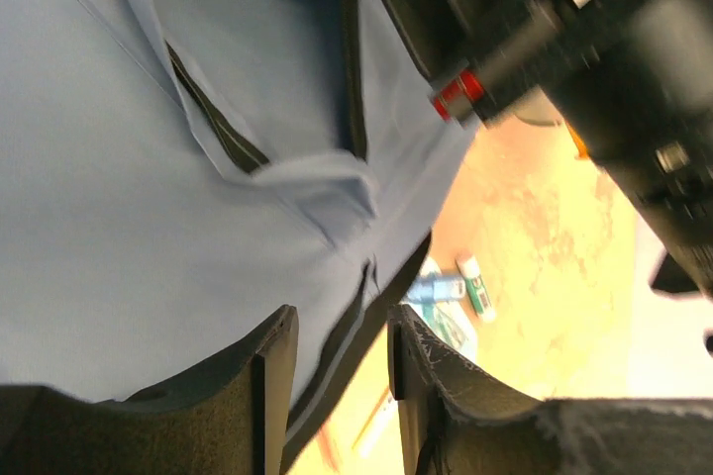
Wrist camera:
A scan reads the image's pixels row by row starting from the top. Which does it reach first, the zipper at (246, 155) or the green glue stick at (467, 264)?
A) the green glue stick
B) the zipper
B) the zipper

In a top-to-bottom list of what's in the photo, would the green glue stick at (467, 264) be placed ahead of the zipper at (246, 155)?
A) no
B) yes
A) no

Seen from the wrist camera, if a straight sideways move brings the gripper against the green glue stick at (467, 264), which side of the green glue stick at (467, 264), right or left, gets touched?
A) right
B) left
B) left

